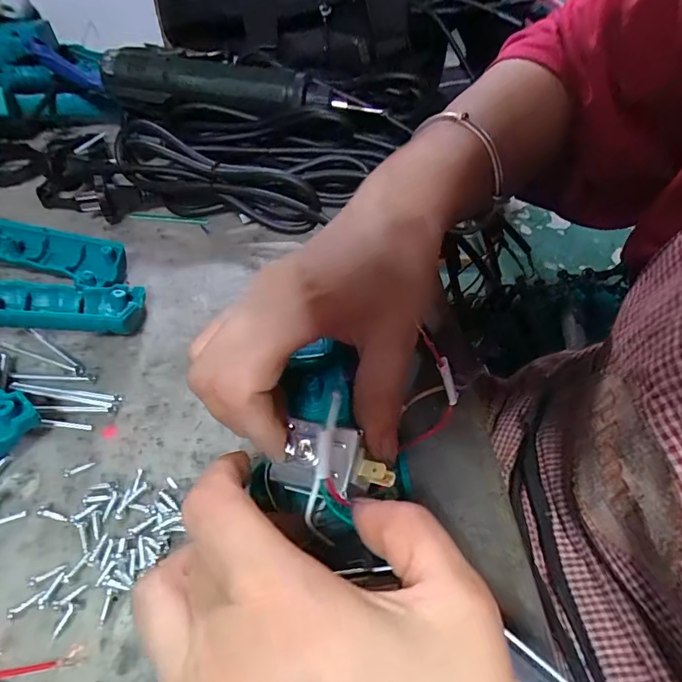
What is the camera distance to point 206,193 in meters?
0.344

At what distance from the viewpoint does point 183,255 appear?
32.9 cm

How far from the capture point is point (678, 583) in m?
0.174

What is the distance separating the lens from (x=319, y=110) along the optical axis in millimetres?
371

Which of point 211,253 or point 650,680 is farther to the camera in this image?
point 211,253

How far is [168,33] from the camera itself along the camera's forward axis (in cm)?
53.5

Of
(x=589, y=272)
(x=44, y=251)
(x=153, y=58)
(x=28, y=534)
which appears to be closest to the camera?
(x=28, y=534)

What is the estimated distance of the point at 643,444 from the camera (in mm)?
191

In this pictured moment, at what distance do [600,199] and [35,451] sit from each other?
0.382m

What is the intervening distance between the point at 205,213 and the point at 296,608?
316 mm

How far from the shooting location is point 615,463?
0.709 feet

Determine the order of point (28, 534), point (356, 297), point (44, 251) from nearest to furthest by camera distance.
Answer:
point (356, 297) → point (28, 534) → point (44, 251)

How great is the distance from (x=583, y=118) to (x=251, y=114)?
26.2 centimetres

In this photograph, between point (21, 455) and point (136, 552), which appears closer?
point (136, 552)

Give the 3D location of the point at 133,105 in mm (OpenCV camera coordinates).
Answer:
(-189, -215, 406)

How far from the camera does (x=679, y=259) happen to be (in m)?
0.216

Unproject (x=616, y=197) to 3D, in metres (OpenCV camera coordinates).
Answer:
(0.189, -0.099, 0.308)

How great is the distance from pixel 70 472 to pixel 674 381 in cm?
27.3

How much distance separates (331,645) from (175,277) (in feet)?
0.873

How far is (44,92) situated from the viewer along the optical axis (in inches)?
17.06

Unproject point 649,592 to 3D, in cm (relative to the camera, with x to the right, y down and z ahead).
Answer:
(15.2, 12.4, 22.0)

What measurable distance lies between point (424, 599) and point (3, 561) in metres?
0.192

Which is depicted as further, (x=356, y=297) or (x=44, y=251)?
(x=44, y=251)
